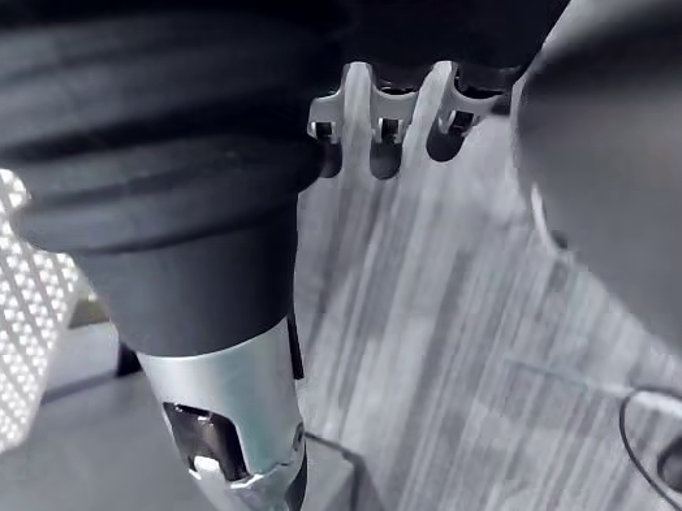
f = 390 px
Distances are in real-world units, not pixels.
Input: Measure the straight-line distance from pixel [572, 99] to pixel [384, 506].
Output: 745 mm
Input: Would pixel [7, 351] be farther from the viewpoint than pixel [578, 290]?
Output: No
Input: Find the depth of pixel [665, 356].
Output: 533 mm
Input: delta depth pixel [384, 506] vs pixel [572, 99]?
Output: 562 mm
